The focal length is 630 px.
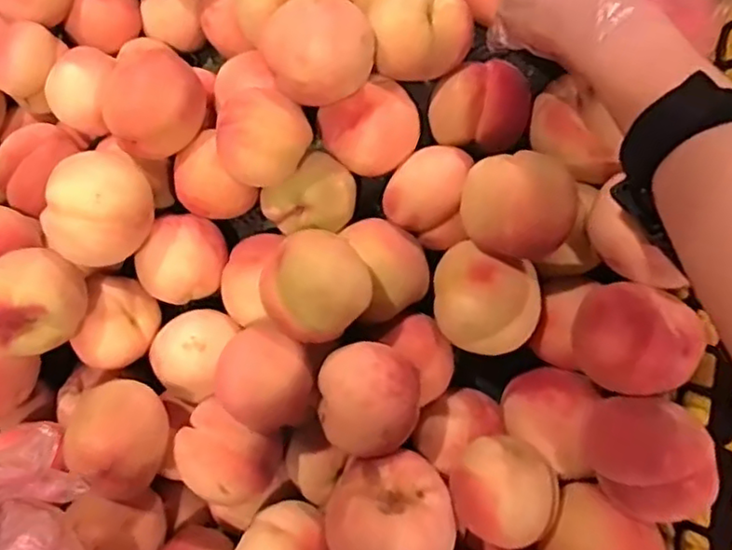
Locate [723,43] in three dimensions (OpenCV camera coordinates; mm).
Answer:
(220, -147, 421)

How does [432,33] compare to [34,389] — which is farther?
[34,389]

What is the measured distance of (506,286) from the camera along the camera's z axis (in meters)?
0.427

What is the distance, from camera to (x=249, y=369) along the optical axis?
1.279 ft

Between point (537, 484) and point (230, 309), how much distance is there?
0.227 metres

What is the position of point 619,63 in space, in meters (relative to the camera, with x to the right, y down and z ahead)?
(0.120, -0.103, 0.319)

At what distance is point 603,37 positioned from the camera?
0.329 m

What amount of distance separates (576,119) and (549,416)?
19.5 centimetres

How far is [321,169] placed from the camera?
44.2cm

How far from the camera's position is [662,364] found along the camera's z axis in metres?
0.390

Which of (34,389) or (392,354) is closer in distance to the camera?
(392,354)

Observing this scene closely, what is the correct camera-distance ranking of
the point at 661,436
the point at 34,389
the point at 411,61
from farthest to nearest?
the point at 34,389 > the point at 411,61 > the point at 661,436

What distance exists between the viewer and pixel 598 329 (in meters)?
0.403

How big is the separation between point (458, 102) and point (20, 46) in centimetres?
33.3

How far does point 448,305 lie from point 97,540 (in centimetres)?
27.9

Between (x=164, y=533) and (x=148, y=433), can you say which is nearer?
(x=148, y=433)

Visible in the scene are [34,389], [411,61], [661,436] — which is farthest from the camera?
[34,389]

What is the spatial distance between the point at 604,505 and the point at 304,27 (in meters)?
0.343

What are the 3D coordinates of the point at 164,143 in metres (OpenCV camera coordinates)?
(-0.142, -0.092, 0.421)

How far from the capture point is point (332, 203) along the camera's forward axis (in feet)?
1.452

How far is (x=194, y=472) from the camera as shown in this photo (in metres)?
0.415

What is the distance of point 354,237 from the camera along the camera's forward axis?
44.2cm

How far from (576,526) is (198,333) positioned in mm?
267
